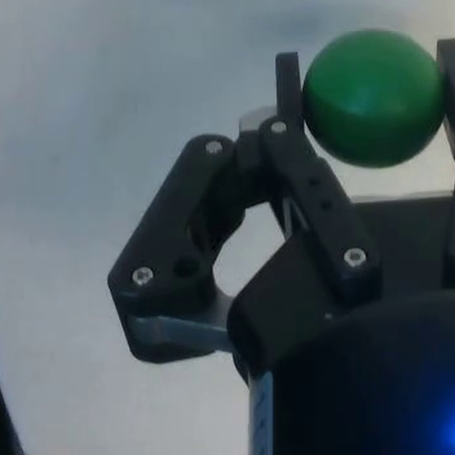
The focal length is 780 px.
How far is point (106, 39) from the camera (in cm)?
31.4
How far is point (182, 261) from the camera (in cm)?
15.4
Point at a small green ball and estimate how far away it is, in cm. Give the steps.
Pixel: (372, 95)
Edge pixels: (374, 30), (374, 167)
Size in the image = 167 - 30 = 137 px
Actual size ≈ 3.5 cm
Depth = focal length · actual size / size in the image = 780 · 3.5 / 137 = 19.9 cm
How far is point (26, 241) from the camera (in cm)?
40.9
